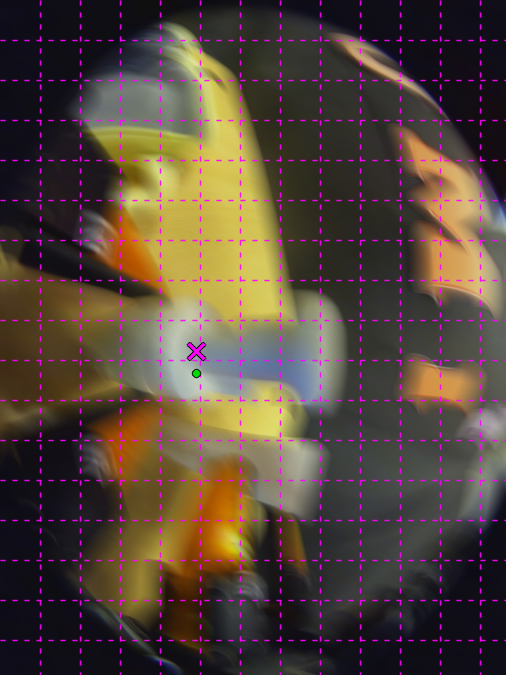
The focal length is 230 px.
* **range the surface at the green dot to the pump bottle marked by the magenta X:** 1cm
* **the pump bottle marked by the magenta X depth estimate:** 9cm
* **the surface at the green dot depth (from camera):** 10cm
